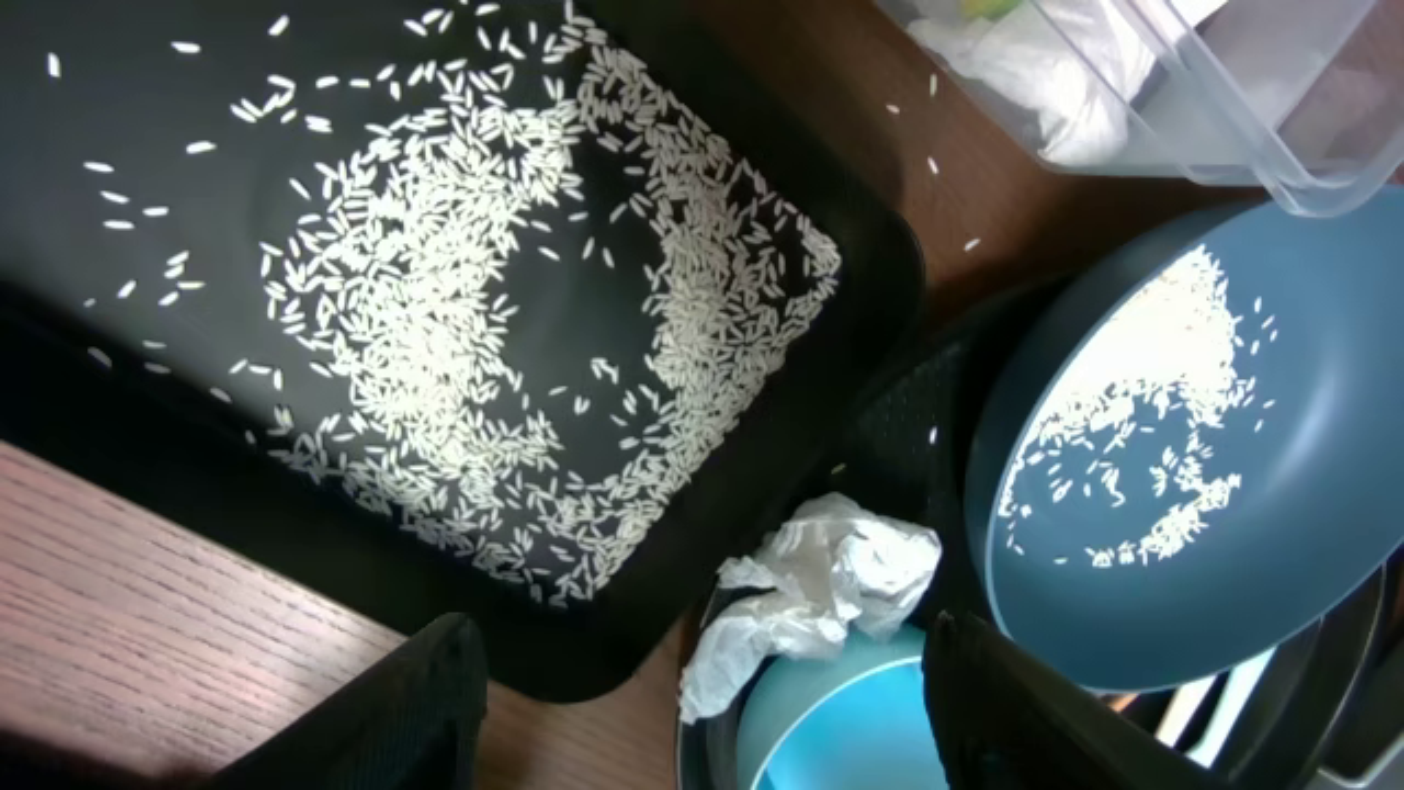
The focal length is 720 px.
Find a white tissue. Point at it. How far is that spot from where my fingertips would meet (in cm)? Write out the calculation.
Where the fingertips would meet: pixel (700, 651), depth ~ 9.5 cm
White tissue: pixel (845, 562), depth ~ 24.5 cm
Ahead = object depth - fingertip depth = 24.5 - 9.5 = 15.0 cm
Right of the fingertips ~ 4.8 cm
Down from the fingertips ~ 2.3 cm
Straight-line distance = sqrt(ahead**2 + right**2 + down**2) = sqrt(15.0**2 + 4.8**2 + 2.3**2) = 15.9 cm
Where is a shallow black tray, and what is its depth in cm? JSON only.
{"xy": [123, 426], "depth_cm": 19.8}
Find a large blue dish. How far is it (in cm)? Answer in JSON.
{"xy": [1144, 626], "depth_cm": 30.4}
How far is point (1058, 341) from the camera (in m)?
0.230
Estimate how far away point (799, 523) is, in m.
0.247
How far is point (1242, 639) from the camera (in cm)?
29.4
